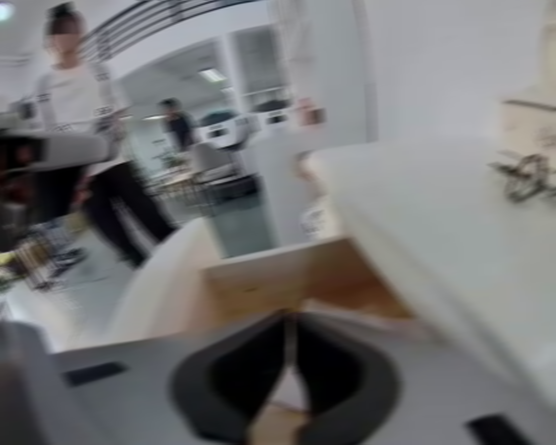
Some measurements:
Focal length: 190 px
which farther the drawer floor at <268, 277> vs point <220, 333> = drawer floor at <268, 277>
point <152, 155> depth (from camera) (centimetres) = 383.1
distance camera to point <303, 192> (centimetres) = 92.4
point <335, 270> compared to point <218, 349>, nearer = point <218, 349>
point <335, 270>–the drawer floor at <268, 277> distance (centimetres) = 7.5
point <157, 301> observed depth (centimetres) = 12.6
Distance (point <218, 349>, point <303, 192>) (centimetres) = 89.6
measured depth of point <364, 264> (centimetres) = 19.9
